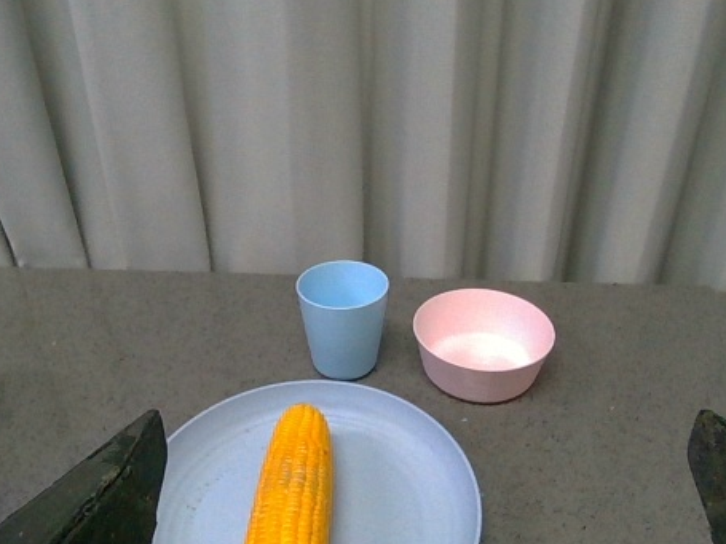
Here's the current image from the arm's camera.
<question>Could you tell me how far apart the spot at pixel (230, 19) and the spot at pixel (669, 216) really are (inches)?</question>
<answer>My estimate is 19.4in.</answer>
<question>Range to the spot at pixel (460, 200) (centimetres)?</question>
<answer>The depth is 67.6cm.</answer>
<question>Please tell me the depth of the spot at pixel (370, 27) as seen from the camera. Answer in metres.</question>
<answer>I'd say 0.605m.</answer>
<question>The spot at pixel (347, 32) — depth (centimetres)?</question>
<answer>It's roughly 59.2cm from the lens.</answer>
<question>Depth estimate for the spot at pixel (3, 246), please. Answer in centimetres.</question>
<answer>Roughly 72.7cm from the viewpoint.</answer>
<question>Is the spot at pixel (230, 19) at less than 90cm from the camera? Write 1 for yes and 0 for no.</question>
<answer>1</answer>
